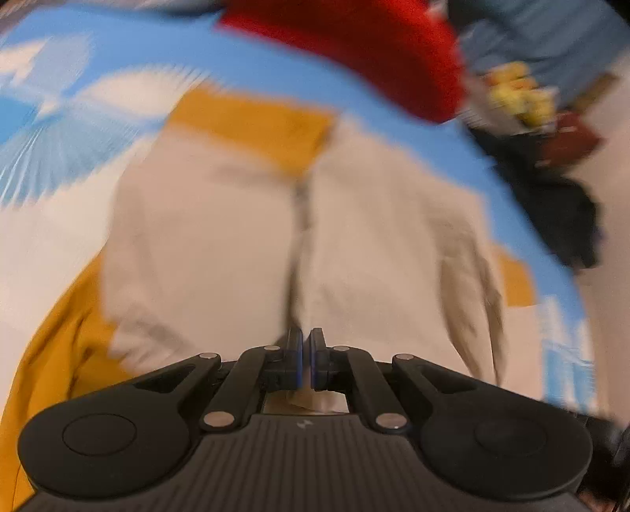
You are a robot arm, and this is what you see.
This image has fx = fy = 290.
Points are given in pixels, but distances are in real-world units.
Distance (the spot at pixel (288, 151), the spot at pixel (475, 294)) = 22.3 cm
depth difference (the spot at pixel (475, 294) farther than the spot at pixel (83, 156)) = 5.9 cm
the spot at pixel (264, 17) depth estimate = 41.7 cm
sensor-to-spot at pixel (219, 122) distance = 23.6 cm
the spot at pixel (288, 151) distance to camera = 24.8 cm
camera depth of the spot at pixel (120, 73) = 26.2 cm
